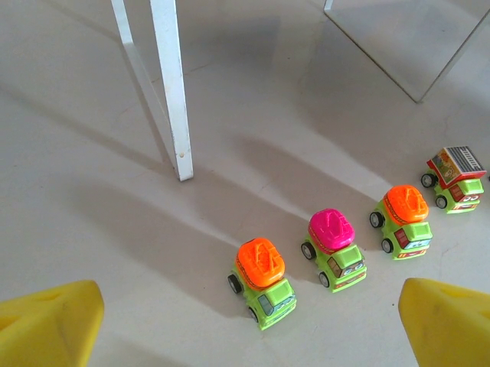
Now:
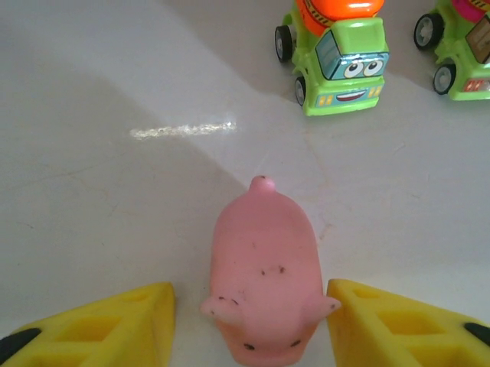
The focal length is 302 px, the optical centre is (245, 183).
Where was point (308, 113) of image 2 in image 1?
[262, 329]
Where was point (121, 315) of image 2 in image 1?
on the gripper
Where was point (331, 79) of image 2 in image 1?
[270, 314]
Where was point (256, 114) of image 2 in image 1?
[231, 334]
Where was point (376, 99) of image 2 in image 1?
[294, 306]
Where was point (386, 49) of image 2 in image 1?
[292, 292]
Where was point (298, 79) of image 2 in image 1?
[250, 309]
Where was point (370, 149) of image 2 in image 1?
[300, 335]
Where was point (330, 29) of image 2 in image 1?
[263, 293]
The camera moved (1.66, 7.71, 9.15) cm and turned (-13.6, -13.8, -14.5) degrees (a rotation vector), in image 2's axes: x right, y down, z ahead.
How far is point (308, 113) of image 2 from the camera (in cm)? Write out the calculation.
Match in image 1: (262, 329)
Lens distortion: small
Corrected for the turn = (262, 329) rotated by (13.6, 13.8, 14.5) degrees = (305, 260)
Shift in y = 260 - 113 = 147 px
Pixels from centre = 260 - 183 = 77 px
Depth = (focal length · move down - pixels from centre · move ahead) / shift = (302 · 7.71 - 77 · 9.15) / 147 = (2328.42 - 704.55) / 147 = 1623.87 / 147 = 11.0 cm
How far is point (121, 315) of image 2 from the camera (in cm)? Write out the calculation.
Match in image 1: it moves with the camera, so can't triangulate
Depth by eye ≈ 7.1 cm
